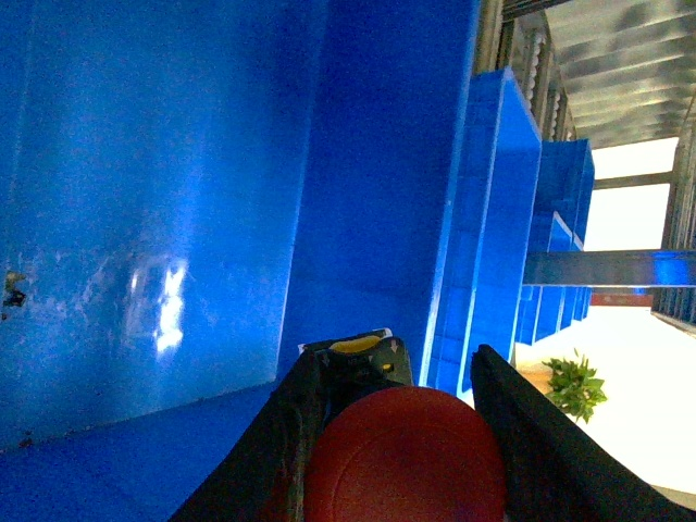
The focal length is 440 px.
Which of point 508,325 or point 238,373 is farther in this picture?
point 508,325

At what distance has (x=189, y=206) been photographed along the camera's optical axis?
363 mm

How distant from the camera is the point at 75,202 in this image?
0.921 ft

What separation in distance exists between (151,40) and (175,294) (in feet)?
0.641

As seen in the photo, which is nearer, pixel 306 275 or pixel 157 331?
pixel 157 331

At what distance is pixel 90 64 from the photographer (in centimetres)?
28.7

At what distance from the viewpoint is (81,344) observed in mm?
291

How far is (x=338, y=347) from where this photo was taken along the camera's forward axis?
0.103 meters

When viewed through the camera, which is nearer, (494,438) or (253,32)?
(494,438)

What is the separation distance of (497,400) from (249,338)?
0.383 meters

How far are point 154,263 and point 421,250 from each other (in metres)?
0.240

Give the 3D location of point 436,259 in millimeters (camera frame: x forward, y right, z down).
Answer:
(418, 86, -7)

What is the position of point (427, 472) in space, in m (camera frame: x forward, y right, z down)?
(0.072, 0.013, 0.034)

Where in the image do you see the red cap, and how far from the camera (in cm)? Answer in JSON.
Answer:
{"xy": [406, 458], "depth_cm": 7.2}

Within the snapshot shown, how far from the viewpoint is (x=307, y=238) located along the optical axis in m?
0.482

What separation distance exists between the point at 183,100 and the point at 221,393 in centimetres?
26.4

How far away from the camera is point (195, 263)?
37.1 centimetres

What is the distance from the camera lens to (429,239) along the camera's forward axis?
0.422 m
